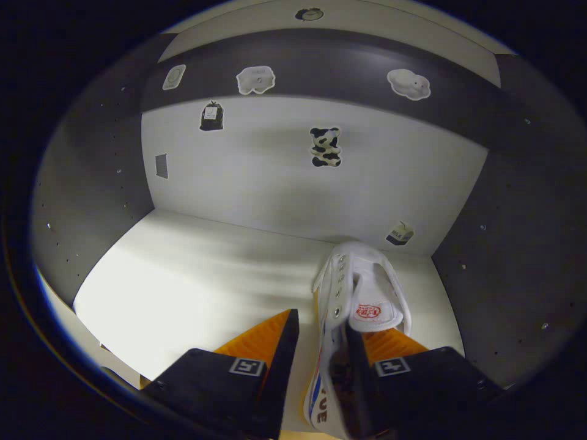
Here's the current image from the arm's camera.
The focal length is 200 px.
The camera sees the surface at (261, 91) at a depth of 17 cm.
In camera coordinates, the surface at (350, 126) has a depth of 18 cm.
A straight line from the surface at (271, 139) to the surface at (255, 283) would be 18 cm long.
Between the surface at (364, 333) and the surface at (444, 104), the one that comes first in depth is the surface at (364, 333).
